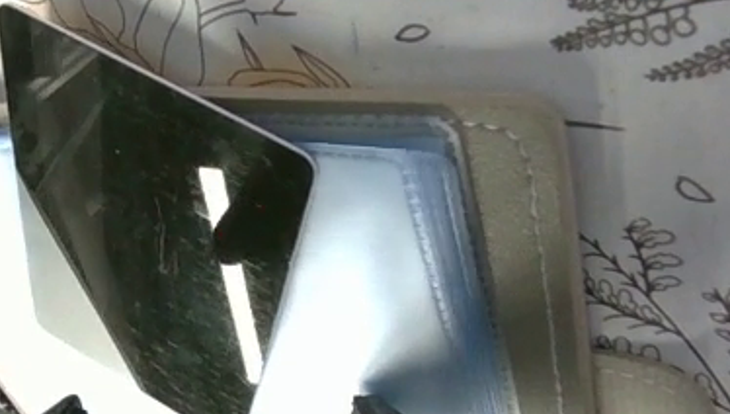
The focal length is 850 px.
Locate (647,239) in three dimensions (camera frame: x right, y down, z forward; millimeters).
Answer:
(33, 4, 107)

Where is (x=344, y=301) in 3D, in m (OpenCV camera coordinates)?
(-0.003, 0.014, 0.129)

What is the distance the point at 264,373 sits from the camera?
0.15m

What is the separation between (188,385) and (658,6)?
112mm

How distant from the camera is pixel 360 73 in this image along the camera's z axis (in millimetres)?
112

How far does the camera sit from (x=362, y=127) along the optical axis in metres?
0.11

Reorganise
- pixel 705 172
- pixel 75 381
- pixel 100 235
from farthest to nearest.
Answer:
pixel 75 381, pixel 100 235, pixel 705 172

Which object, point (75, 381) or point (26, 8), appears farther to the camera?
point (75, 381)

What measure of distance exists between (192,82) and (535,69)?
0.174 feet

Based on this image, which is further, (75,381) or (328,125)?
(75,381)

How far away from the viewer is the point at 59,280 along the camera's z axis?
0.16 meters

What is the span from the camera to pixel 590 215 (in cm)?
10.9

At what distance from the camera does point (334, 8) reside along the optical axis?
0.355 feet

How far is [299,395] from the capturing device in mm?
150

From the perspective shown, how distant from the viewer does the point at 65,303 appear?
167mm

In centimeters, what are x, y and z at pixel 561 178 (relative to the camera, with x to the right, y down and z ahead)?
(2.2, -0.3, 10.4)

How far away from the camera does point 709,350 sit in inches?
4.45

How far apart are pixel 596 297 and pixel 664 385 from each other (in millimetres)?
16

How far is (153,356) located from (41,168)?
0.04 metres

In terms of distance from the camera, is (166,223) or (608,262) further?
(166,223)

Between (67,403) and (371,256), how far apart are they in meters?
0.06

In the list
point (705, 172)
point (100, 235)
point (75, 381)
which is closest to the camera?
point (705, 172)

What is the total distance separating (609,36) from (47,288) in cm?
12.0
